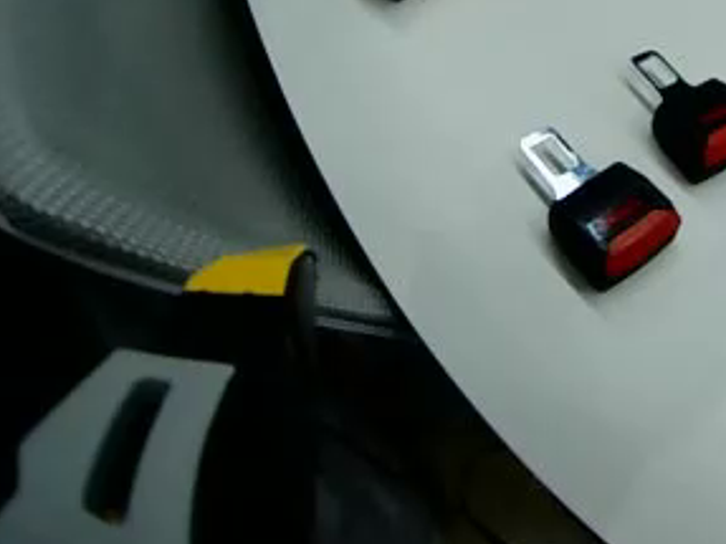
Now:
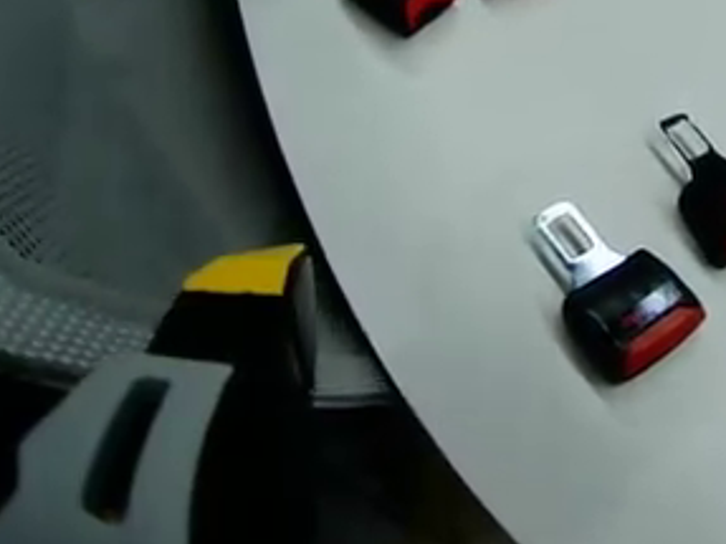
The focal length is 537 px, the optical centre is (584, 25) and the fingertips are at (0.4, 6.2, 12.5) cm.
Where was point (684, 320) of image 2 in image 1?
[660, 221]
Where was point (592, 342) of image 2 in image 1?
[576, 247]
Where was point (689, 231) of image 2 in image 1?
[663, 152]
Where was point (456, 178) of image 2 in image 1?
[448, 116]
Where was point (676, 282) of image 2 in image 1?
[653, 190]
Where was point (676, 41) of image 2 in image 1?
out of view
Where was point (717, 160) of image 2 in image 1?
[685, 87]
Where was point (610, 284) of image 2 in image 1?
[591, 194]
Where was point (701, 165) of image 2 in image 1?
[671, 92]
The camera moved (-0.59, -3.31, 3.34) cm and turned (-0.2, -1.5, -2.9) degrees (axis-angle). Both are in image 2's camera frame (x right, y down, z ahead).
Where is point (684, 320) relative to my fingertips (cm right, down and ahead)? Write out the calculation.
Same point in image 1: (660, 221)
Lens distortion: too large to triangulate
Depth by eye ≈ 20.2 cm
Right of the camera ≈ 4.3 cm
Down from the camera ≈ 12.6 cm
Offset = (right, down, depth) − fingertips = (4.3, 12.6, 20.2) − (0.4, 6.2, 12.5) = (3.9, 6.4, 7.7) cm
If I closed now, would that point be between the fingertips? no
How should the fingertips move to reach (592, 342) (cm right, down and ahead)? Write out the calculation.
Same point in image 1: (576, 247)
Lens distortion: too large to triangulate
Depth by eye ≈ 19.7 cm
Right of the camera ≈ 0.3 cm
Down from the camera ≈ 13.3 cm
Offset = (right, down, depth) − fingertips = (0.3, 13.3, 19.7) − (0.4, 6.2, 12.5) = (-0.1, 7.1, 7.2) cm
If I closed now, would that point be between the fingertips? no
